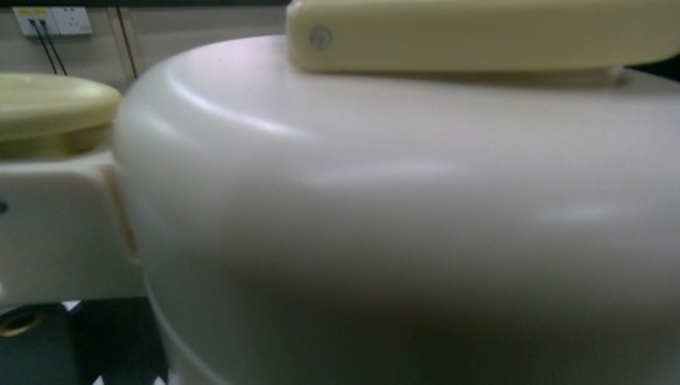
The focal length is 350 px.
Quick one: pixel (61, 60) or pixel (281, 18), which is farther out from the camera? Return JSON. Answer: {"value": "pixel (281, 18)"}
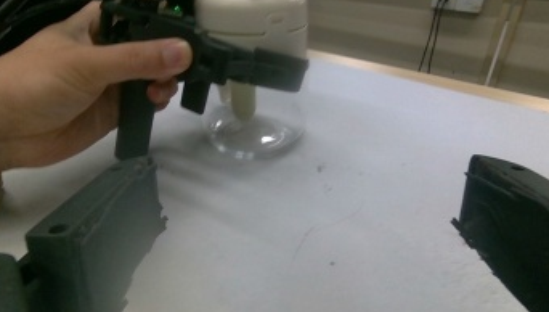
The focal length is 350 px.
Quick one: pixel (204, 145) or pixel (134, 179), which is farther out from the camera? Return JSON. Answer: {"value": "pixel (204, 145)"}
